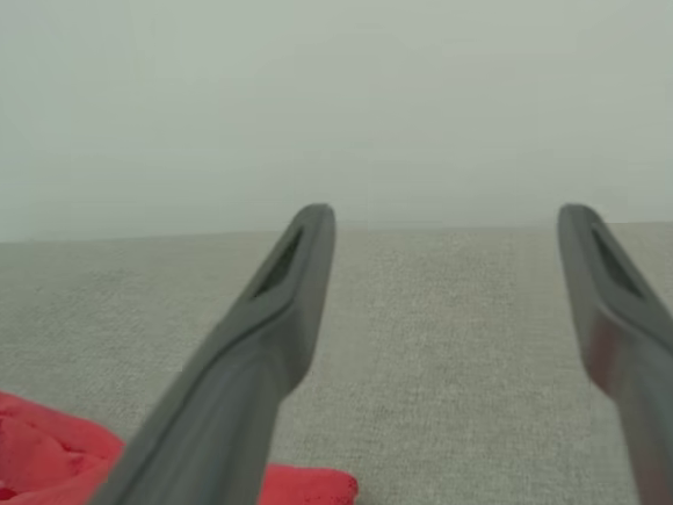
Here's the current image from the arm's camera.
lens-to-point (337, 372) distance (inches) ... 13.3
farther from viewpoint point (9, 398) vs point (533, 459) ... point (9, 398)
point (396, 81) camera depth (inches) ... 25.1
